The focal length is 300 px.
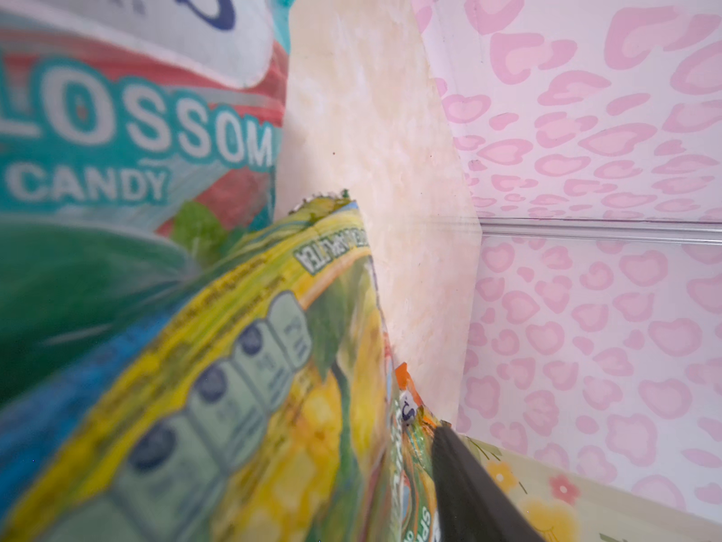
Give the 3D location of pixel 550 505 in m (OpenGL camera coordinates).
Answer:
(0.176, -0.204, -0.291)

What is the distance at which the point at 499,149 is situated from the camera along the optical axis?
0.478 m

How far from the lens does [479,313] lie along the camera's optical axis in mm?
762

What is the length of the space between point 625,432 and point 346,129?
776 mm

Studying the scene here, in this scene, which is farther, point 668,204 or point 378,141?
point 668,204

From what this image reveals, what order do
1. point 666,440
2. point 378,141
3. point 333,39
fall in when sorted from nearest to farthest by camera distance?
1. point 333,39
2. point 378,141
3. point 666,440

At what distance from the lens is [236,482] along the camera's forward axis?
68mm

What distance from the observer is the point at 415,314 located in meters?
0.331

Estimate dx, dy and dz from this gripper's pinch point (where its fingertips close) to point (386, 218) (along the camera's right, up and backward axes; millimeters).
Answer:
(25, 89, -147)

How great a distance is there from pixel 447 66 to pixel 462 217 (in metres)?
0.219

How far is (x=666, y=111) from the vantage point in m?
0.362

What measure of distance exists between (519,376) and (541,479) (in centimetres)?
44.0

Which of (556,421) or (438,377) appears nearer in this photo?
(438,377)

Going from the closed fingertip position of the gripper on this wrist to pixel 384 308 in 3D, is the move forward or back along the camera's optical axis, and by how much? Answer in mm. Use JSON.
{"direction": "forward", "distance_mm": 160}

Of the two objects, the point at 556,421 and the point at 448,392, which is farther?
the point at 556,421

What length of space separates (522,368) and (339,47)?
0.732 m

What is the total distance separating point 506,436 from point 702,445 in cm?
31.4

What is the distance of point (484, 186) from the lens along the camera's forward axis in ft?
1.976

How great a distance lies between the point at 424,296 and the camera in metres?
0.359

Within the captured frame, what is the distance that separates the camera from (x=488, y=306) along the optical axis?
2.478 feet

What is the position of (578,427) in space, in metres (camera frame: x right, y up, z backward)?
(0.446, -0.302, -0.647)

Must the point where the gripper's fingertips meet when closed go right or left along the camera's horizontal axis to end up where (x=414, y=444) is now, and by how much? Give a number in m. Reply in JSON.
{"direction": "right", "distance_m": 0.044}

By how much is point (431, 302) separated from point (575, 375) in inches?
19.11

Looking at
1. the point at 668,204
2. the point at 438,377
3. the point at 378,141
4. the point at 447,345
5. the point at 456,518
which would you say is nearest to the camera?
the point at 456,518

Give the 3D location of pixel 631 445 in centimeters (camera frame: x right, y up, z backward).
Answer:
(51.9, -31.2, -60.9)

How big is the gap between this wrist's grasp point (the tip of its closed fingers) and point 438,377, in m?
0.413

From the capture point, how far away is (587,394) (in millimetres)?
650
